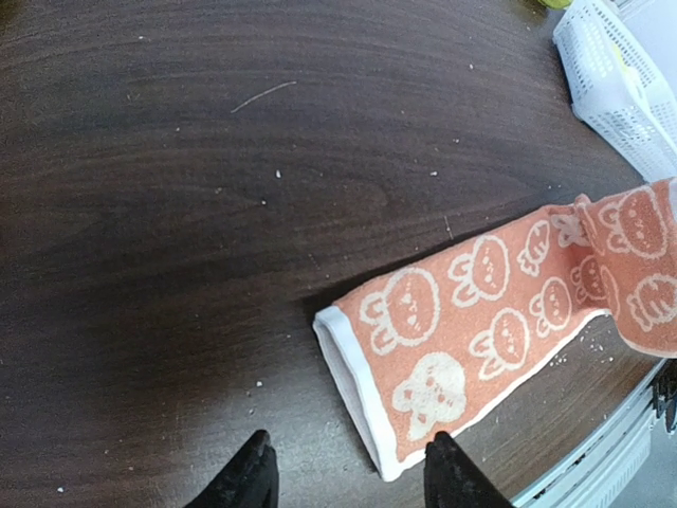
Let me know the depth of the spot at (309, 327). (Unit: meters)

0.206

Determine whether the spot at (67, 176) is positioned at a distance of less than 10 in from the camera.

yes

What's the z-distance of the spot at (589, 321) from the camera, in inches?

12.6

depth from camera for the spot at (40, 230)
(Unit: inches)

6.0

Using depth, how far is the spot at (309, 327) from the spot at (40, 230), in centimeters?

17.3

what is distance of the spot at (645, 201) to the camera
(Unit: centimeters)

19.3

